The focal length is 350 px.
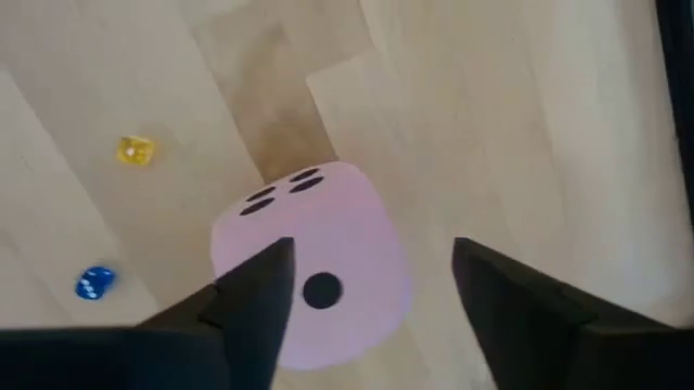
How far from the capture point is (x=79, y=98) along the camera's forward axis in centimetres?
18.8

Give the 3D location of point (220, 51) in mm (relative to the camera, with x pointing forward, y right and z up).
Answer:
(196, -69, 81)

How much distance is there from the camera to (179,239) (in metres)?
0.213

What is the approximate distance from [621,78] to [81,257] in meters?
0.370

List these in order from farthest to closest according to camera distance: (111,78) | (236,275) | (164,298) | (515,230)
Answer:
(515,230) → (164,298) → (111,78) → (236,275)

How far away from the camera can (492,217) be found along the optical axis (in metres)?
0.248

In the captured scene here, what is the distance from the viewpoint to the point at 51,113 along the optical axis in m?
0.187

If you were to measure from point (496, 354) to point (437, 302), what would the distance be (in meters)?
0.178

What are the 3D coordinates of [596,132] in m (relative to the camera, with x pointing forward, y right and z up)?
(0.249, 0.180, 0.045)

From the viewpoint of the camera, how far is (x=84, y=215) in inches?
7.90

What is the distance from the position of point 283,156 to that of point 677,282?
12.98 inches

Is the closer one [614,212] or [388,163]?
[388,163]

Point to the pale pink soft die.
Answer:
[312,260]

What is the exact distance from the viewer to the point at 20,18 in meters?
0.177

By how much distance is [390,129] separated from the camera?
22.4 cm

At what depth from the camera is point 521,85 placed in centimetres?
23.3

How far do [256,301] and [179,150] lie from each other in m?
0.159

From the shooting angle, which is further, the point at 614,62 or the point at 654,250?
the point at 654,250
